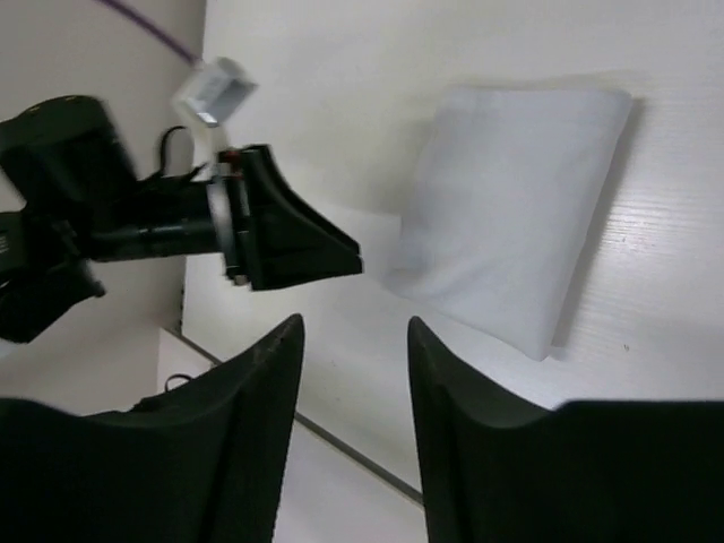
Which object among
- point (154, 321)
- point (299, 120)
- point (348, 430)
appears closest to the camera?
point (348, 430)

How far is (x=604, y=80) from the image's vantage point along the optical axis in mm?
311

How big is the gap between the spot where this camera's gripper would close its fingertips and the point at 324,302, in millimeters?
379

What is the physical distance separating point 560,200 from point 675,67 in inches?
4.21

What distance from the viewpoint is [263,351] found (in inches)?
4.35

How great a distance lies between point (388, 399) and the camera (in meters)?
0.46

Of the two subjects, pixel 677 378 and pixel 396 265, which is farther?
pixel 396 265

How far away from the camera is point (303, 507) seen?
1.794 feet

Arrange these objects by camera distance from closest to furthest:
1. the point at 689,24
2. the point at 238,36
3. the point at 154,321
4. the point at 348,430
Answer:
1. the point at 689,24
2. the point at 348,430
3. the point at 238,36
4. the point at 154,321

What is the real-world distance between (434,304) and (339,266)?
0.11 m

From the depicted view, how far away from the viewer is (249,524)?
83 mm

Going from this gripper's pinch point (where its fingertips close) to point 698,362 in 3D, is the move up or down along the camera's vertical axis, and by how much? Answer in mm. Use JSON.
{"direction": "down", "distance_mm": 41}

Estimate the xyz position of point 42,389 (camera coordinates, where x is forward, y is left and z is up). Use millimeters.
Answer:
(706, 531, -196)

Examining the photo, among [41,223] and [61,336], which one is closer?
[41,223]

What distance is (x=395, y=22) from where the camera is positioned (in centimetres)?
44.5

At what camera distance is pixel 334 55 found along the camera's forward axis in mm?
508

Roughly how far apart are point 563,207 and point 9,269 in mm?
373

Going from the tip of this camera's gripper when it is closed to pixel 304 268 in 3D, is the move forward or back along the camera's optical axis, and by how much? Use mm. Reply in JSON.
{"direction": "forward", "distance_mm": 179}

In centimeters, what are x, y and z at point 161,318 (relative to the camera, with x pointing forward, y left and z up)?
(82.5, 39.4, -9.4)

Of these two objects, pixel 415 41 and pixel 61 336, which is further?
pixel 61 336

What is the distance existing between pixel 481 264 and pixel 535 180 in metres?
0.08

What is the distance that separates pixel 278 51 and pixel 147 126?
30.9 centimetres

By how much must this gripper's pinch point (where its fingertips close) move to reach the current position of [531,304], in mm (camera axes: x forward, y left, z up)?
(180, -124, -8)

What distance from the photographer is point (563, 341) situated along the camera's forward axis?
33.7 cm

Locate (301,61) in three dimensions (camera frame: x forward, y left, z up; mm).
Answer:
(548, 88, 256)

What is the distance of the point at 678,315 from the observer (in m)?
0.29

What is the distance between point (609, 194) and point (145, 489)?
1.087ft
